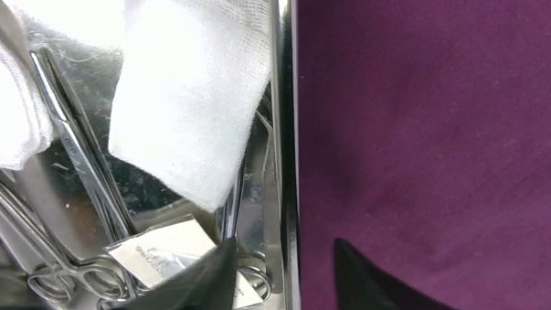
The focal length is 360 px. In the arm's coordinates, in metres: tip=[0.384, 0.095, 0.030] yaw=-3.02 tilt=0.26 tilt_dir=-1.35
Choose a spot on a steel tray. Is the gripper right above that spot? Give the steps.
Steel tray: at (285, 114)
Going straight down, the gripper lands at: (285, 219)
Offset right in the picture ≈ 0.002 m
Offset up in the picture ≈ 0.065 m
Picture right, in the arm's axes = (cos(yaw), sin(yaw)) = (cos(-3.02), sin(-3.02)) = (-0.993, -0.121)
Picture up, in the arm's axes = (-sin(yaw), cos(yaw)) = (0.121, -0.993)
Move = offset right × picture right + offset up × picture up = 0.002 × (-0.993, -0.121) + 0.065 × (0.121, -0.993) = (0.006, -0.065) m
New position = tip + move = (0.384, 0.095) + (0.006, -0.065) = (0.390, 0.030) m
Distance to move = √(0.006² + (-0.065)²) = 0.065 m
Lined up (within 0.02 m)? 0.065 ≥ 0.02, so no
